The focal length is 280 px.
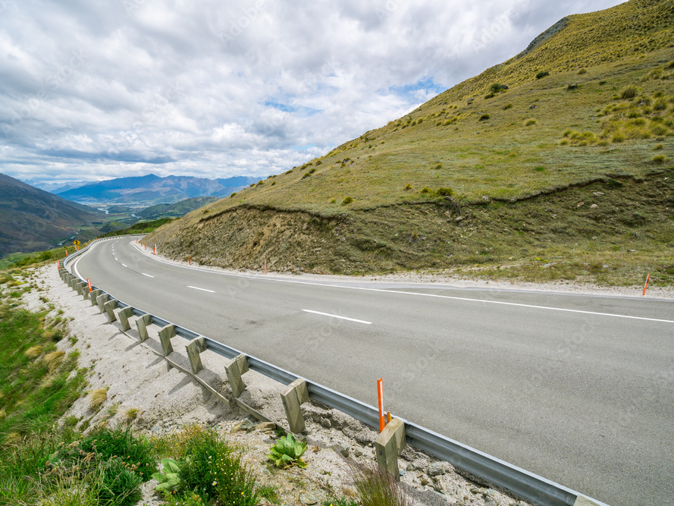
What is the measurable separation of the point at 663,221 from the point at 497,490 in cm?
2010

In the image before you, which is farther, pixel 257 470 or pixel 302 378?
pixel 302 378

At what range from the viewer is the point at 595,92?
1292 inches

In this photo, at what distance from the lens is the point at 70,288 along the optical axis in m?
17.5

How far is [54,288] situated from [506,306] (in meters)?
24.9

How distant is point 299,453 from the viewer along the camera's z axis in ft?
12.0

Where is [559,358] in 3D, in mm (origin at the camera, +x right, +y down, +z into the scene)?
(4564, 2160, 5746)

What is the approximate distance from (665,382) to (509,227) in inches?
547

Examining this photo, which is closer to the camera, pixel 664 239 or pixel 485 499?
pixel 485 499

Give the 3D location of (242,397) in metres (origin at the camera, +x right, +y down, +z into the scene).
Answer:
(-1.81, 2.74, 5.41)

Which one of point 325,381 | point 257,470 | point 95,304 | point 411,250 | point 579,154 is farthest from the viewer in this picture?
point 579,154

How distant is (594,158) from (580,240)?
9830 mm

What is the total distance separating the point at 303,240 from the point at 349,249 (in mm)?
4022

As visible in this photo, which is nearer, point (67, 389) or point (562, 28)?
point (67, 389)

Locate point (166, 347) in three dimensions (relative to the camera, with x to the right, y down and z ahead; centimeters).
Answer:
(-420, 233, 702)

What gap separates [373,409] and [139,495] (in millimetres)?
2826

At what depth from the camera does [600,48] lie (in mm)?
44301

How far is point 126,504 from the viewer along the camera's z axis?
3095 millimetres

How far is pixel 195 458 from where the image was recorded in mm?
3282

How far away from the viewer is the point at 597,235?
50.7 ft

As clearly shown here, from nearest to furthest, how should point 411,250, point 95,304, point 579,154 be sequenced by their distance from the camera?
point 95,304 → point 411,250 → point 579,154

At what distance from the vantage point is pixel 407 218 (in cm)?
1893

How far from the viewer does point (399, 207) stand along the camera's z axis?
784 inches
